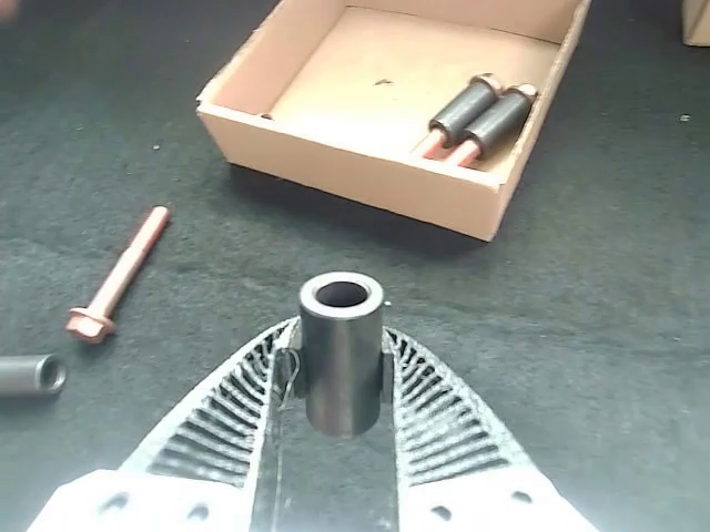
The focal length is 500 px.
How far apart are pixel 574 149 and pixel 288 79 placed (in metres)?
0.172

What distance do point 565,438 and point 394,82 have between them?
216 mm

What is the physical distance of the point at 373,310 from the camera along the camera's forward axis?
110 mm

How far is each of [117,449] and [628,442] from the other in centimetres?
20.2

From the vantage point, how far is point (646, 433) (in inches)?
7.33

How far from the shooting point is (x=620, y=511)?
0.174m

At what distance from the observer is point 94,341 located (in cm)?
23.2

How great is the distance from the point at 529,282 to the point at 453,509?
16.8 cm

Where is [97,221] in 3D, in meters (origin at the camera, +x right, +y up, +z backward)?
(-0.144, 0.022, -0.287)

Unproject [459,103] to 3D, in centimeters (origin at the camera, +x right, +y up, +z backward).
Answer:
(5.8, 8.2, -26.6)

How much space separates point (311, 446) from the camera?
0.202 meters

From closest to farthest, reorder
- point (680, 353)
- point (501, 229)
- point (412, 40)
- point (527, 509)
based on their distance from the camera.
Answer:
point (527, 509), point (680, 353), point (501, 229), point (412, 40)

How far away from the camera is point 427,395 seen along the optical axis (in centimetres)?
10.2

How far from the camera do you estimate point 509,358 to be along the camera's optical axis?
209mm

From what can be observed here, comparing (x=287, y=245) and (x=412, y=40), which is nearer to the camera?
(x=287, y=245)

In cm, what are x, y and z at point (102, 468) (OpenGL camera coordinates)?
(-10.2, -8.6, -20.8)

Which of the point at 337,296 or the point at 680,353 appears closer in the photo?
the point at 337,296

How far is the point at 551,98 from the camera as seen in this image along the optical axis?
0.285 meters

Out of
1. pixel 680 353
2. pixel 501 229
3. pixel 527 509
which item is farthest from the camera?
pixel 501 229

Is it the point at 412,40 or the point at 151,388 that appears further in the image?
the point at 412,40

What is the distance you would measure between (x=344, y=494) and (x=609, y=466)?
0.097 meters

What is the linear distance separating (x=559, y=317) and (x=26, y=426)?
0.239 metres

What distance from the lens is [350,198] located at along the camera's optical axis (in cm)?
27.0
